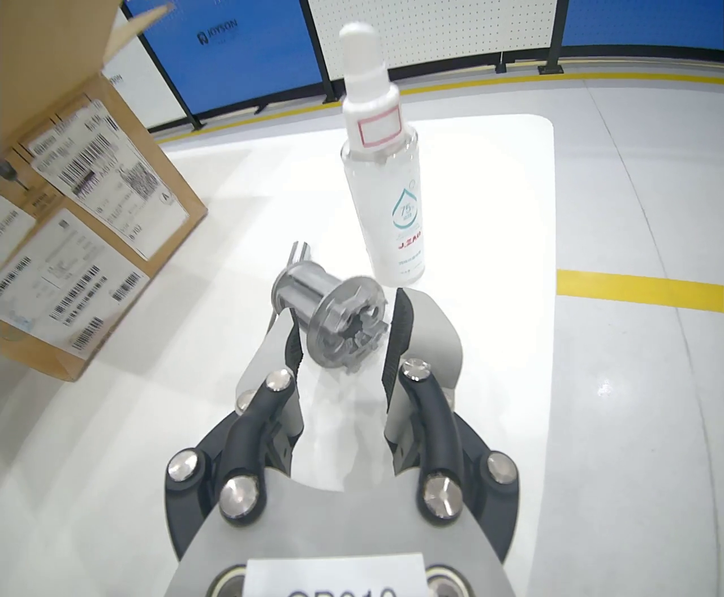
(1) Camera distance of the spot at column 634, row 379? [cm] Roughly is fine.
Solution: About 60 cm from the camera.
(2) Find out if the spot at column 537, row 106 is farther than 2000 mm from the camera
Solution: No
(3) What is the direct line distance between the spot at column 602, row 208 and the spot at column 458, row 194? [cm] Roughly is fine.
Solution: It comes to 105 cm.
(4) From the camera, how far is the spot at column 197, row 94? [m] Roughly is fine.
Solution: I'd estimate 2.34 m.
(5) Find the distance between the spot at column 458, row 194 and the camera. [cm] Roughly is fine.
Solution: About 23 cm.
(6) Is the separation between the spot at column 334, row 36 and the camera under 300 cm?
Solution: Yes
